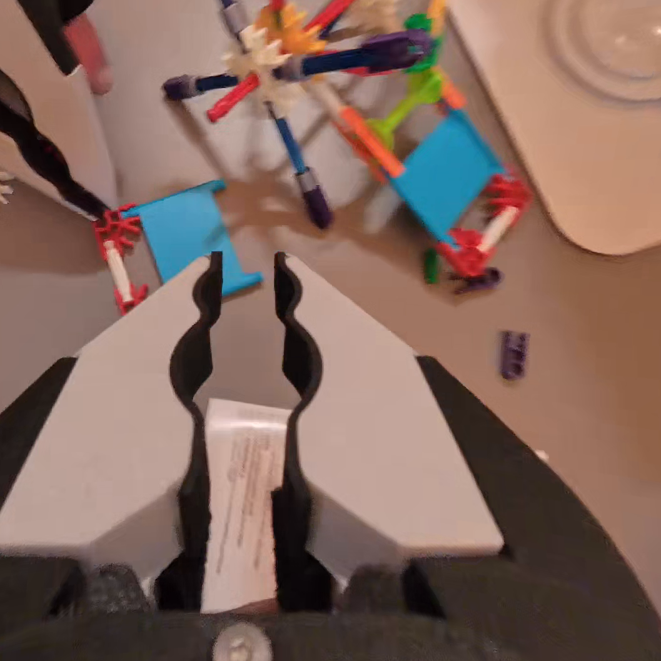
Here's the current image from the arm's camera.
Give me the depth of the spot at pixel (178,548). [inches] Depth: 2.9 in.
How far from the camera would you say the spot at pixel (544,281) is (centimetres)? The camera is 27.5 cm from the spot at pixel (544,281).
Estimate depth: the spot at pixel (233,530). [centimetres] Looks like 21.0 cm.
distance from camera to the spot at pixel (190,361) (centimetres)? The spot at pixel (190,361) sits about 9.6 cm away.
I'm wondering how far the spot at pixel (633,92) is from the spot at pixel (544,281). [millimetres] Roughly 115 mm.
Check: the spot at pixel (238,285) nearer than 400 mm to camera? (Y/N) Y.
